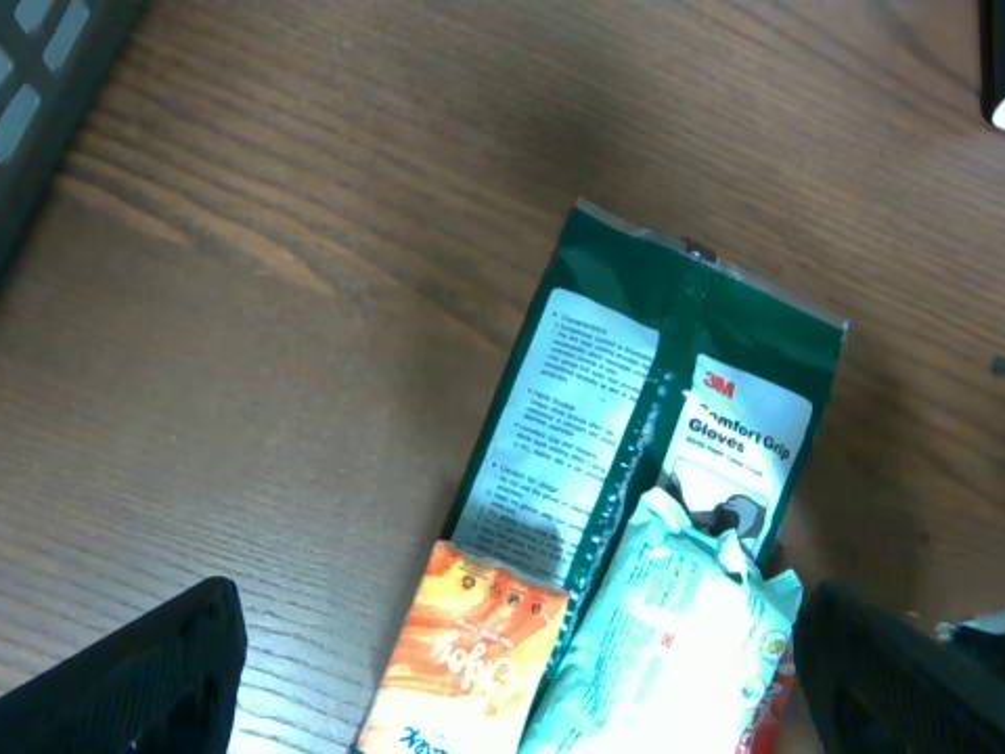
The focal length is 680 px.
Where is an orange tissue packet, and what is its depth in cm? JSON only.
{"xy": [480, 631], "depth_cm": 23.4}
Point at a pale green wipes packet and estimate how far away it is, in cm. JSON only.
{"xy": [681, 641], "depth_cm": 24.8}
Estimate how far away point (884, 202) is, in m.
0.335
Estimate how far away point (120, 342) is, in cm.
26.4
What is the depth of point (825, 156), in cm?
33.2
